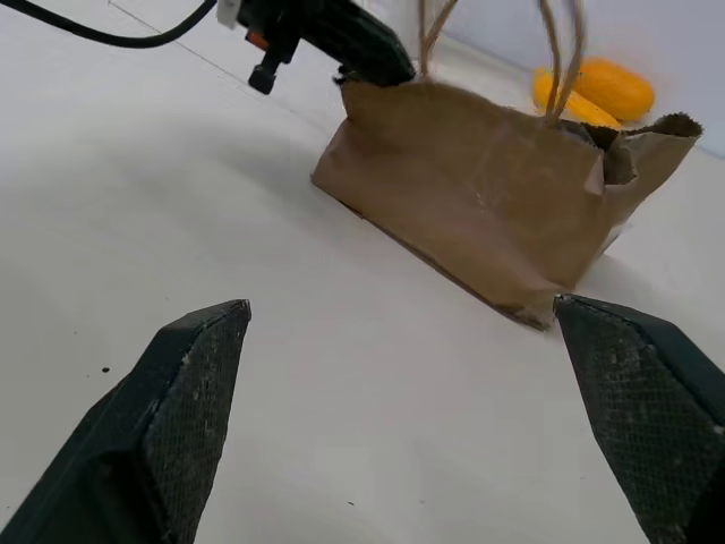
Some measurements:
1. Between the surface at (124, 408) and the surface at (599, 364), what's the distance (centimeters)?
I get 8.2 centimeters.
2. does the surface at (599, 364) exceed 20 centimeters in distance from the camera
Yes or no?
No
3. Which is farther out, the surface at (406, 147) or the surface at (681, 360)?
Looks like the surface at (406, 147).
4. dist the surface at (406, 147) to the surface at (681, 360) (centimeters)?
26.2 centimeters
5. Depth to the surface at (124, 408), please. In centimeters, please.
The depth is 6.2 centimeters.
